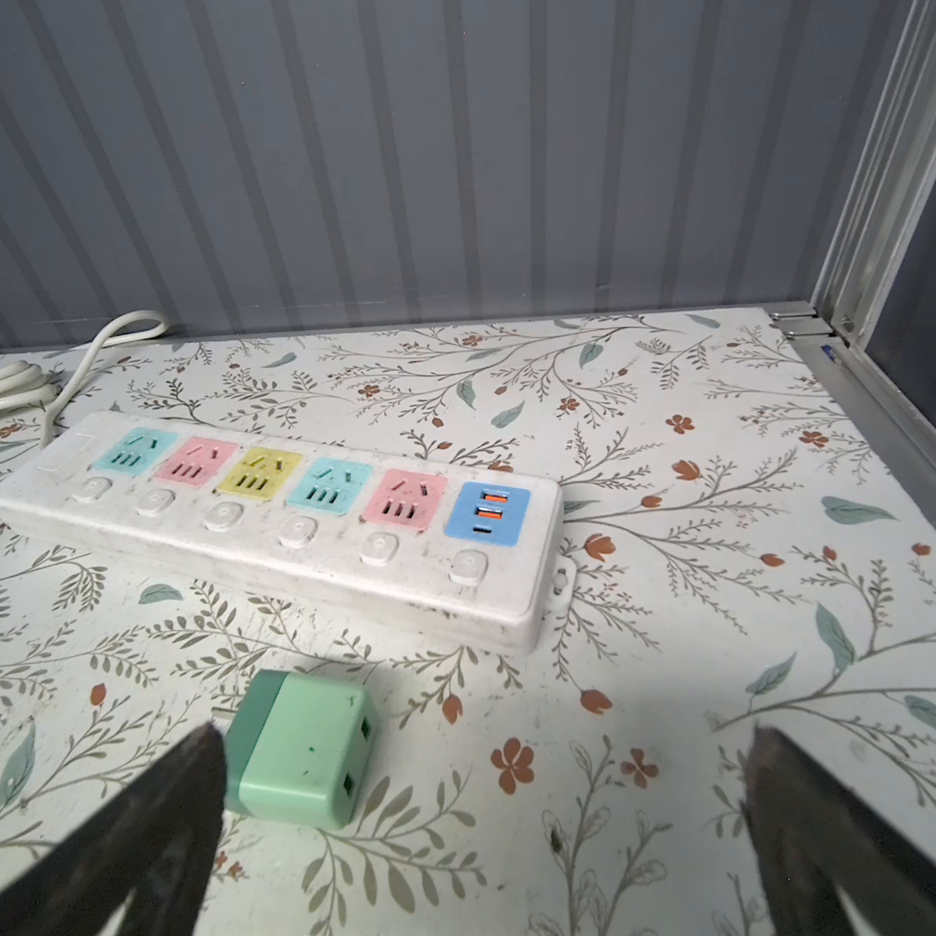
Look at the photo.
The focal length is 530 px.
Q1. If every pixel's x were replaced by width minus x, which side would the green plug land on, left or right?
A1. right

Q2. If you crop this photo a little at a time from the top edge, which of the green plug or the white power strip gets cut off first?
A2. the white power strip

